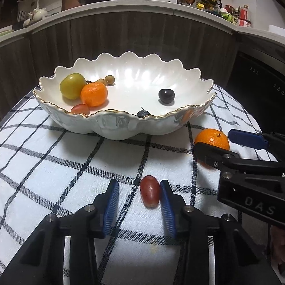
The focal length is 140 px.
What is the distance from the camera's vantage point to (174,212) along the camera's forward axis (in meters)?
0.074

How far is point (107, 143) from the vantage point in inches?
6.48

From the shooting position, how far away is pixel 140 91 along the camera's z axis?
0.256 metres

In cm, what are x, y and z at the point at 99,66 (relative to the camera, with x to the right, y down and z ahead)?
(-9.9, -18.0, 27.1)

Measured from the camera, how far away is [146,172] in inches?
5.47

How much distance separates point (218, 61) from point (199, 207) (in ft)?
2.763

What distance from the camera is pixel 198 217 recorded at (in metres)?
0.065

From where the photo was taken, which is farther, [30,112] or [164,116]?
[30,112]

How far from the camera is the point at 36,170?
0.405ft

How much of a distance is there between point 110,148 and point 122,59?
0.809ft

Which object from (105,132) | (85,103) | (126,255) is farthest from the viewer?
(85,103)

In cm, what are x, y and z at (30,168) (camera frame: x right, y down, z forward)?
(-14.1, 3.0, 12.4)

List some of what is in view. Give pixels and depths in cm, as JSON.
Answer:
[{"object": "white scalloped bowl", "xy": [119, 113], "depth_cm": 9.1}, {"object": "small red oval fruit", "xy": [150, 194], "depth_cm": 10.9}]

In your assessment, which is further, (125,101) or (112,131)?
(125,101)

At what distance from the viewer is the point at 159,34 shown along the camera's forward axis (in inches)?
21.81

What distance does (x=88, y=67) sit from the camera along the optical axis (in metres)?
0.256

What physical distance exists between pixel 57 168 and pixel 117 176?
73mm

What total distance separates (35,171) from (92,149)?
0.081m
